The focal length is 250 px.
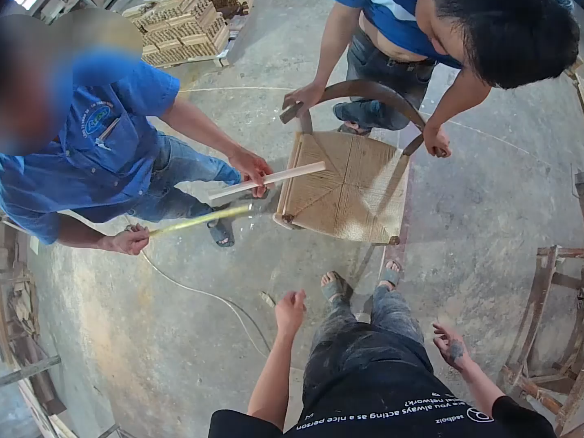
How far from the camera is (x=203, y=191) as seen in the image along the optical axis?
62.46 inches

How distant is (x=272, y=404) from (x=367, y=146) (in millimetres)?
966

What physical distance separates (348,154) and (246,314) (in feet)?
3.668

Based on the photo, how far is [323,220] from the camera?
3.243 feet

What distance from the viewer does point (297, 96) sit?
2.316 ft

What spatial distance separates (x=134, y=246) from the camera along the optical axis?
0.588m

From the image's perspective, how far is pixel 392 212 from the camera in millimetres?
928

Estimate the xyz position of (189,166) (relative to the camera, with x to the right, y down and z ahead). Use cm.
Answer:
(-37.1, -19.4, 83.8)

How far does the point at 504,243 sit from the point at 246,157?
1746 millimetres

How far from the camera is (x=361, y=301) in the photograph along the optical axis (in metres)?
1.378

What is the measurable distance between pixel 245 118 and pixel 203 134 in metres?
1.025

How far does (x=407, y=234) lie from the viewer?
4.488 feet

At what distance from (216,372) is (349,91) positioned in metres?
1.880

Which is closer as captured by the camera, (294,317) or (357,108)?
(294,317)

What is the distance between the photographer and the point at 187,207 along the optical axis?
1056 millimetres

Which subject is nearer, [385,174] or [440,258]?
[385,174]

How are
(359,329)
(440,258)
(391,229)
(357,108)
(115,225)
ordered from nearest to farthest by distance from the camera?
(359,329), (391,229), (357,108), (440,258), (115,225)

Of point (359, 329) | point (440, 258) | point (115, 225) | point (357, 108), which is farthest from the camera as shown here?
point (115, 225)

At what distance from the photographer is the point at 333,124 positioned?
1437 millimetres

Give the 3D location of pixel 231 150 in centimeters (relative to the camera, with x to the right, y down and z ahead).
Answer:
(-16.0, -18.3, 63.4)

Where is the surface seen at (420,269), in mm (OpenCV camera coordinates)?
(778, 301, 1357)

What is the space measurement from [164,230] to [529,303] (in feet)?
7.586

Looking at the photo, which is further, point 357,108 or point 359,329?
point 357,108
